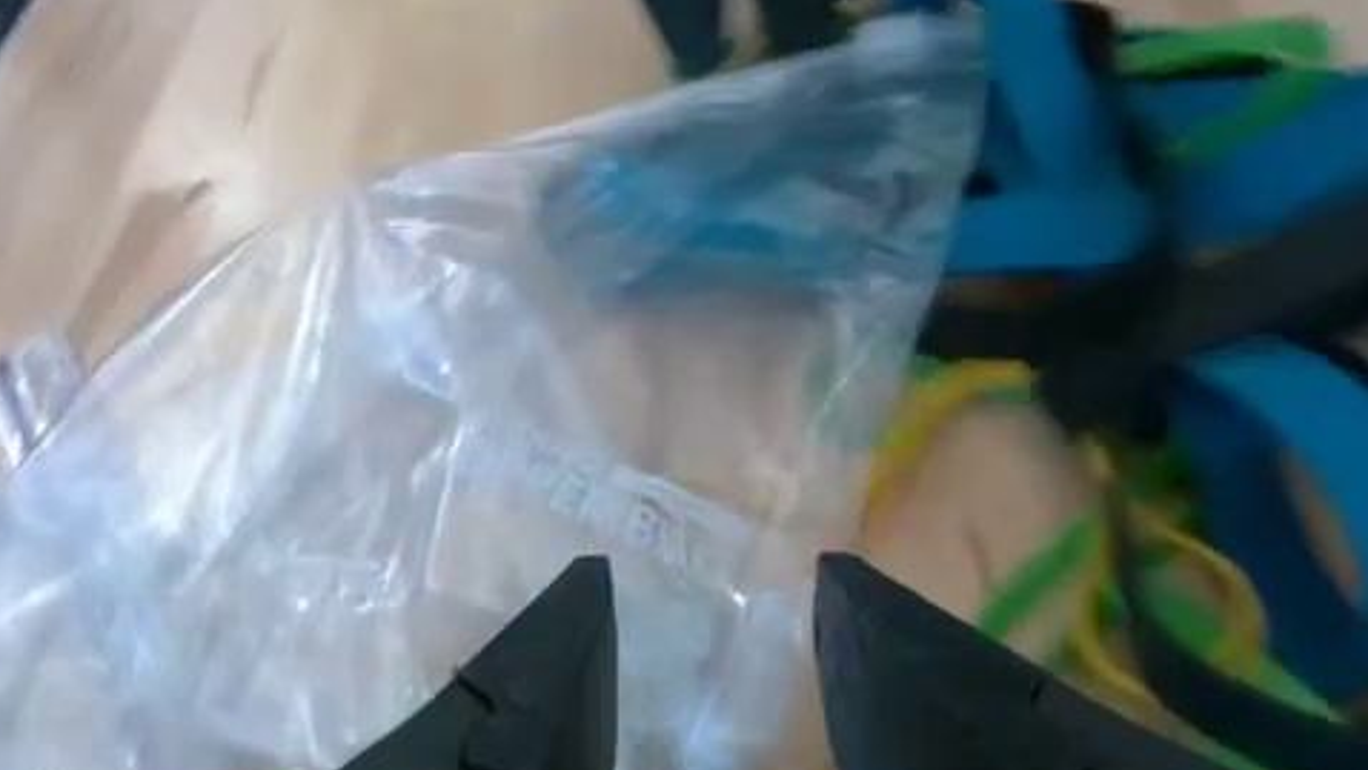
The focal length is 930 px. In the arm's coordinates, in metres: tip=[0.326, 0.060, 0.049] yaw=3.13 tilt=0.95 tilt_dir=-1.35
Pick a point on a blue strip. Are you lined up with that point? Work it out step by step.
Blue strip: pixel (1266, 399)
Going straight down, the gripper lands at: (806, 743)
Error right in the picture ≈ 0.075 m
Error up in the picture ≈ 0.037 m
Picture right, in the arm's axes = (cos(yaw), sin(yaw)) = (cos(3.13), sin(3.13)) = (-1.000, 0.012)
Picture up, in the arm's axes = (-sin(yaw), cos(yaw)) = (-0.012, -1.000)
Move = error right × picture right + error up × picture up = 0.075 × (-1.000, 0.012) + 0.037 × (-0.012, -1.000) = (-0.075, -0.036) m
Target = tip + move = (0.326, 0.060) + (-0.075, -0.036) = (0.251, 0.024) m
Distance to move = √((-0.075)² + (-0.036)²) = 0.083 m
Lined up (within 0.02 m)? 0.083 ≥ 0.02, so no
